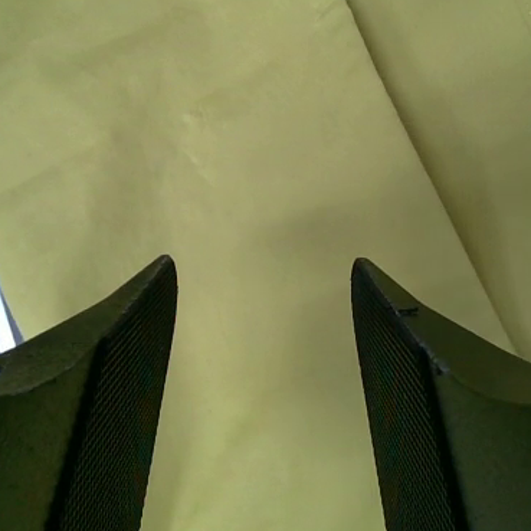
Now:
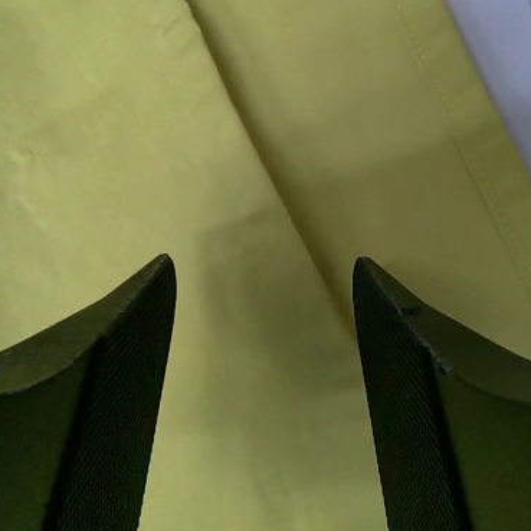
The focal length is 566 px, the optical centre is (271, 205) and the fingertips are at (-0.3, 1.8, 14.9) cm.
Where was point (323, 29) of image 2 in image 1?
[457, 14]
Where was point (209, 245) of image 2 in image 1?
[352, 197]
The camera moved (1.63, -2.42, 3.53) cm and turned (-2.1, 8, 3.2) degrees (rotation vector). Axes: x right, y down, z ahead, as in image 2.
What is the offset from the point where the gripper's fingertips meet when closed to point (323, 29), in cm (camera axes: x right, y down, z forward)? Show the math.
Match in image 1: (457, 14)
Lens distortion: small
With the camera's turn undone = (457, 14) rotated by (2.1, -8, -3.2) degrees = (363, -10)
Shift in x = 363 - 323 = 40 px
Pixels from centre = 363 - 271 = 92 px
Depth = (focal length * move right - pixels from centre * move ahead) / shift = (566 * 1.63 - 92 * 3.53) / 40 = (922.58 - 324.76) / 40 = 597.82 / 40 = 14.9 cm
Right of the camera = (x - centre x) * depth / focal length = (323 - 271) * 14.9 / 566 = 1.4 cm
Down from the camera = (y - centre y) * depth / focal length = (29 - 205) * 14.9 / 566 = -4.6 cm
From the fingertips = (right, down, depth) - fingertips = (1.4, -4.6, 14.9) - (-0.3, 1.8, 14.9) = (1.7, -6.4, 0.0) cm
Between the fingers? no
